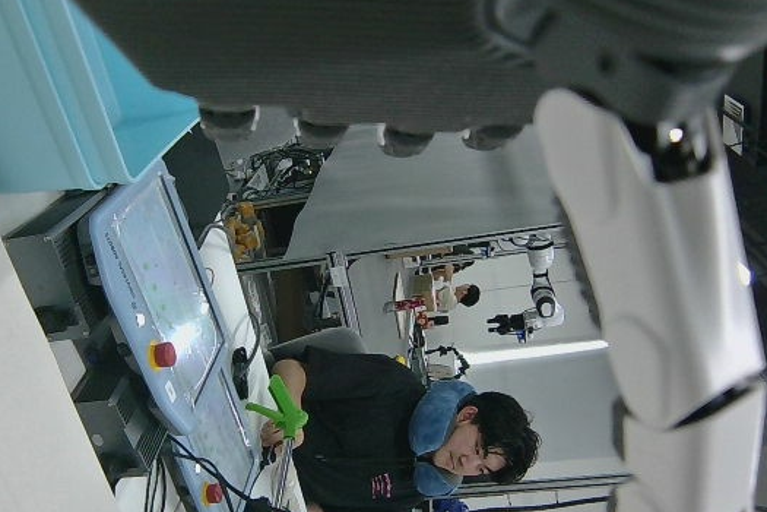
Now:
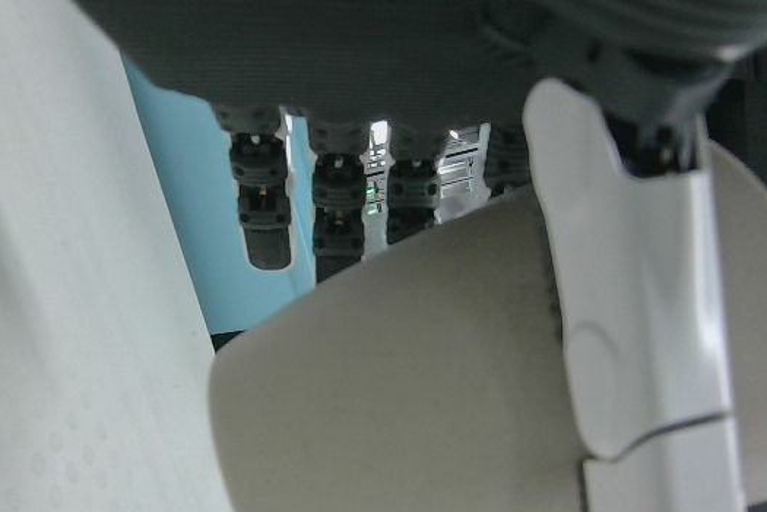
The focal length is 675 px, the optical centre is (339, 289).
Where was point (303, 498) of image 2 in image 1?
out of view
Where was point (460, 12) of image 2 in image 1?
on the gripper
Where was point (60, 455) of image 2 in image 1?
out of view
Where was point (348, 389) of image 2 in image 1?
out of view
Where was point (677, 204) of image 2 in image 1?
moved
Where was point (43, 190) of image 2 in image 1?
out of view
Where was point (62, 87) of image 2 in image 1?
out of view
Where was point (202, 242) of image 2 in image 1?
out of view
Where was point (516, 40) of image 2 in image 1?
on the gripper
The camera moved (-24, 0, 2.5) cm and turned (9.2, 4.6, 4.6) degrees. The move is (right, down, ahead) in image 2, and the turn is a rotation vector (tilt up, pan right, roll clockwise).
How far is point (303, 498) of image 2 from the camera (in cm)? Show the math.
In image 1: out of view, so can't triangulate
Depth by eye ≈ 11.3 cm
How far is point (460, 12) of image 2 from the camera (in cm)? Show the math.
In image 1: it moves with the camera, so can't triangulate
Depth by eye ≈ 7.5 cm
